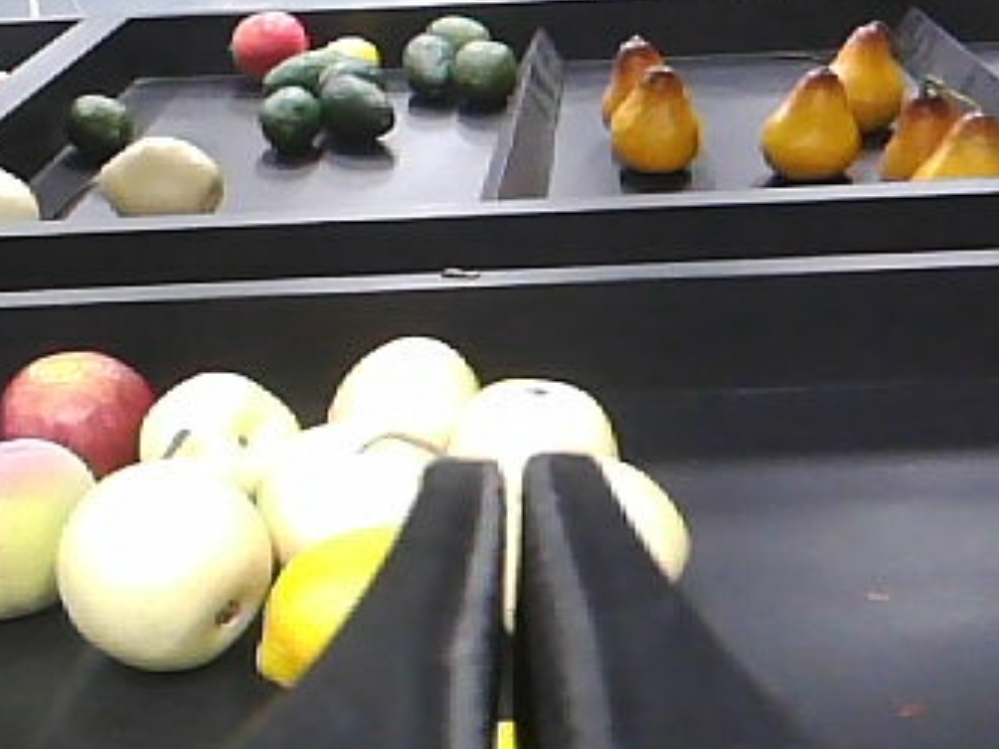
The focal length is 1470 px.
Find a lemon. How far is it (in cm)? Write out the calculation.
Pixel: (323, 583)
Opposite edges: (260, 670), (361, 529)
Apparent size = sqrt((361 - 260)^2 + (670 - 529)^2) = 173 px
True size ≈ 6.5 cm
Depth = focal length * true size / apparent size = 1470 * 6.5 / 173 = 55.2 cm
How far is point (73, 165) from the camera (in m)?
1.298
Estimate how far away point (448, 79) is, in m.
1.474
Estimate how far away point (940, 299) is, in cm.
81.8
